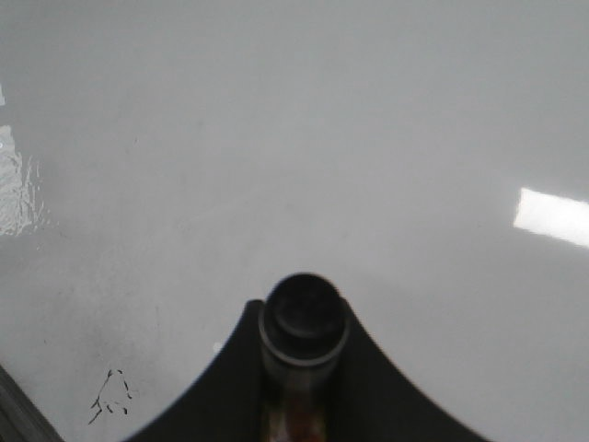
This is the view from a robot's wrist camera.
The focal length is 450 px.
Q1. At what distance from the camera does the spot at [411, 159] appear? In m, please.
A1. about 0.280 m

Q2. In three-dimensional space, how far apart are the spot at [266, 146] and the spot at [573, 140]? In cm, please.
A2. about 19.3 cm

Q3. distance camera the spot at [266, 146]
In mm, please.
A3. about 331 mm

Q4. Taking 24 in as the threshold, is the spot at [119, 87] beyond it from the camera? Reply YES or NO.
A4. NO

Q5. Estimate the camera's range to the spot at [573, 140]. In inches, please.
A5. about 9.7 in

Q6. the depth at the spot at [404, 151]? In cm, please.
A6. about 28.4 cm

